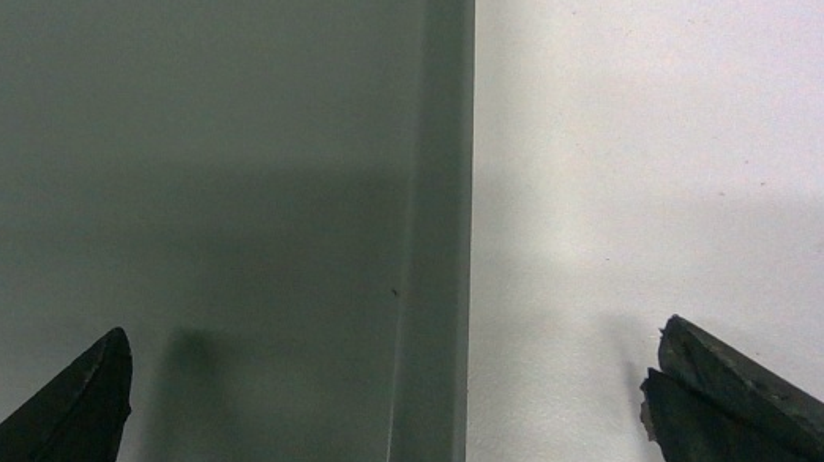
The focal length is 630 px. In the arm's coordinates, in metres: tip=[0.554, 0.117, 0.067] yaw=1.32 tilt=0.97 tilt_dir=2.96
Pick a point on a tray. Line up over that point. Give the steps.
Tray: pixel (128, 95)
Where the gripper would land: (388, 353)
Offset right in the image ≈ -0.053 m
Offset up in the image ≈ 0.053 m
Image right, in the arm's axes = (cos(yaw), sin(yaw)) = (cos(1.32), sin(1.32)) = (0.248, 0.969)
Image up, in the arm's axes = (-sin(yaw), cos(yaw)) = (-0.969, 0.248)
Move = offset right · image right + offset up · image up = -0.053 · (0.248, 0.969) + 0.053 · (-0.969, 0.248) = (-0.065, -0.038) m
New position = tip + move = (0.554, 0.117) + (-0.065, -0.038) = (0.489, 0.079) m
Distance to move = √((-0.065)² + (-0.038)²) = 0.075 m
Lined up already (within 0.02 m)? 0.075 ≥ 0.02, so no
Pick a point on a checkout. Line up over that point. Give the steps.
Checkout: pixel (635, 49)
Where the gripper would land: (388, 353)
Offset right in the image ≈ 0.054 m
Offset up in the image ≈ 0.064 m
Image right, in the arm's axes = (cos(yaw), sin(yaw)) = (cos(1.32), sin(1.32)) = (0.248, 0.969)
Image up, in the arm's axes = (-sin(yaw), cos(yaw)) = (-0.969, 0.248)
Move = offset right · image right + offset up · image up = 0.054 · (0.248, 0.969) + 0.064 · (-0.969, 0.248) = (-0.049, 0.068) m
New position = tip + move = (0.554, 0.117) + (-0.049, 0.068) = (0.505, 0.185) m
Distance to move = √((-0.049)² + 0.068²) = 0.084 m
Lined up already (within 0.02 m)? 0.084 ≥ 0.02, so no
